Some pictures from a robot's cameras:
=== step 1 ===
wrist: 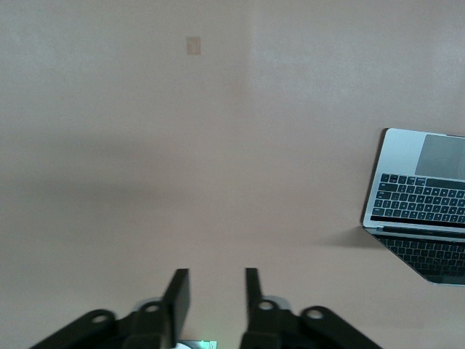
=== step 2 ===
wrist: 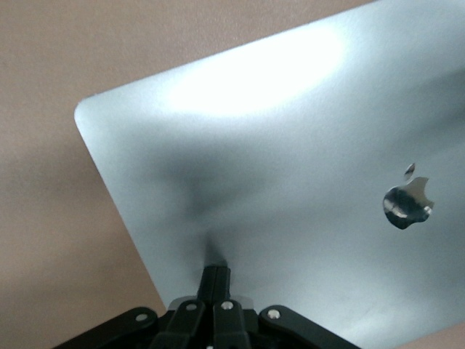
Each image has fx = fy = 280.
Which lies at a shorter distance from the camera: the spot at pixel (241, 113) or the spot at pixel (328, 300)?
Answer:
The spot at pixel (241, 113).
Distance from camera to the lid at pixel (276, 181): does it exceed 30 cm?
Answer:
No.
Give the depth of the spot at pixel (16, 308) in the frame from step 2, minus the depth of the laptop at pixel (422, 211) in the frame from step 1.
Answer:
-43.7 cm.
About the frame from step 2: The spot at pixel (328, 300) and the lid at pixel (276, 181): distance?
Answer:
8.8 cm.
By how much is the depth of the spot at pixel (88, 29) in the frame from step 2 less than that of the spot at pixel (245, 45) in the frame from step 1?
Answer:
36.3 cm.
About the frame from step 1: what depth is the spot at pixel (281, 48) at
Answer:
49.7 cm.
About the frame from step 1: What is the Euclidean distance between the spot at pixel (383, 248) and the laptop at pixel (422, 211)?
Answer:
11.4 cm.
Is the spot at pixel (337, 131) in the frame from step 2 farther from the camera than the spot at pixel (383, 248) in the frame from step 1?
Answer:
No.
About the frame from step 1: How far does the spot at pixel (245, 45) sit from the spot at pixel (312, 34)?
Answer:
12.1 cm.
